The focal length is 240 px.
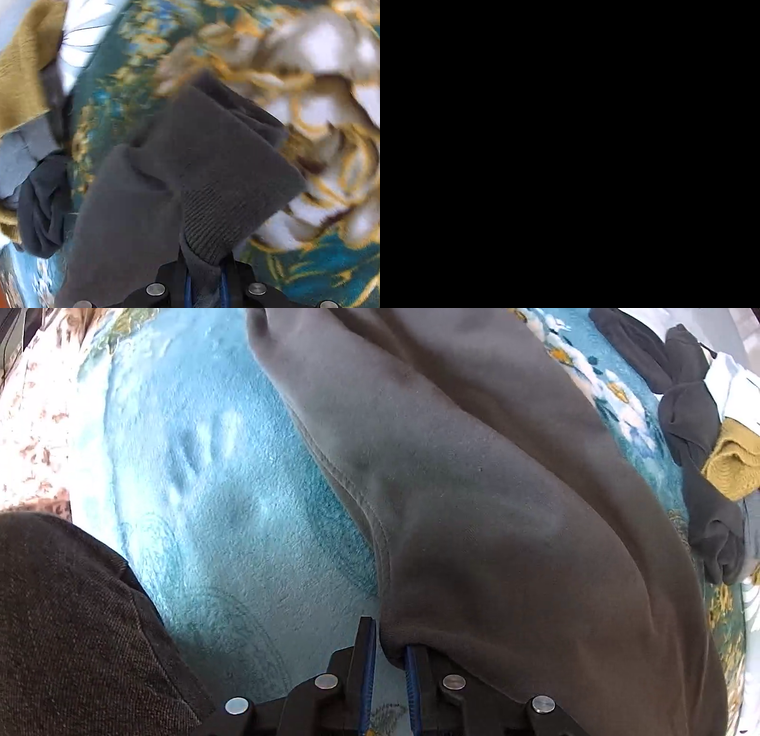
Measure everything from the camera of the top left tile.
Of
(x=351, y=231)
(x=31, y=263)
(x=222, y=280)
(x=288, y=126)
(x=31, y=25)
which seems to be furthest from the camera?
(x=31, y=263)

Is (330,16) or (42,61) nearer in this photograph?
(330,16)

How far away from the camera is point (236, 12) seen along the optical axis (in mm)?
169

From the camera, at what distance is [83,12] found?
0.247 m

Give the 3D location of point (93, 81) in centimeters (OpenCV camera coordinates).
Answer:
(-12.5, -9.7, 27.7)

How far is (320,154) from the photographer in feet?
0.409

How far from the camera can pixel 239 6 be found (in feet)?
0.552

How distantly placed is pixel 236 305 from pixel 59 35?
1.228 feet

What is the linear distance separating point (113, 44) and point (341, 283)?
0.324 m

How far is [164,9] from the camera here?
0.217m

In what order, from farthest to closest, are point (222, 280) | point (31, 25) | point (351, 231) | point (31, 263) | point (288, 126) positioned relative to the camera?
point (31, 263), point (31, 25), point (288, 126), point (351, 231), point (222, 280)

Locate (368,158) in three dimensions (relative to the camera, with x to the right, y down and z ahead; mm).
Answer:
(101, 0, 107)

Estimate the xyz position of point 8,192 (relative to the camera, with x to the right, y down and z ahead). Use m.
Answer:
(-0.274, 0.048, 0.275)

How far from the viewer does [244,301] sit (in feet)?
0.224

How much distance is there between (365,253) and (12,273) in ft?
3.173

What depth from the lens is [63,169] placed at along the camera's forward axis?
0.931 ft

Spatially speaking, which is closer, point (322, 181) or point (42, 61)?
point (322, 181)

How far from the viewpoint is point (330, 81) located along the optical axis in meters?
0.125

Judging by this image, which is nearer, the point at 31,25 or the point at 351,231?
the point at 351,231

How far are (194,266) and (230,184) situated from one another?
1.61 inches

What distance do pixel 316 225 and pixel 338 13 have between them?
14.9 centimetres

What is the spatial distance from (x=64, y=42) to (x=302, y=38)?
0.963 feet

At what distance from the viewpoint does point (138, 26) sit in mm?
238
